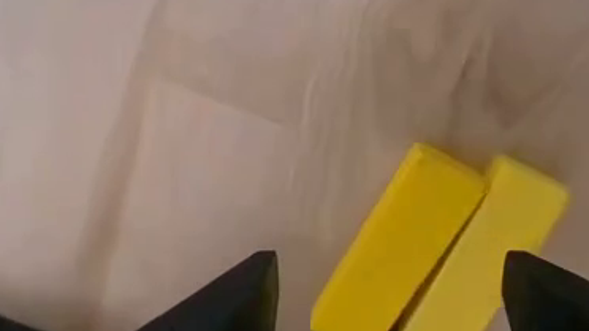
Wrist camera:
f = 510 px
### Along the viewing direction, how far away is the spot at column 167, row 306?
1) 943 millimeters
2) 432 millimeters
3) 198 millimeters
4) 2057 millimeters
3

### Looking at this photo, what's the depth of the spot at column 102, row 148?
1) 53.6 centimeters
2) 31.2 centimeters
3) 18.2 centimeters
3

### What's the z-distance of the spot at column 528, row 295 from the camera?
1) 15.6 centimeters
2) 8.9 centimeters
2

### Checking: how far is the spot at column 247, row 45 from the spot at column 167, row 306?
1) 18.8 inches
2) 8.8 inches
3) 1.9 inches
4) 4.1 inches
4

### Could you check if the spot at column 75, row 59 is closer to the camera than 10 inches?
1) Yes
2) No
1

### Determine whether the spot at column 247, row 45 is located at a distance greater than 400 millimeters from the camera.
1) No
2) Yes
1

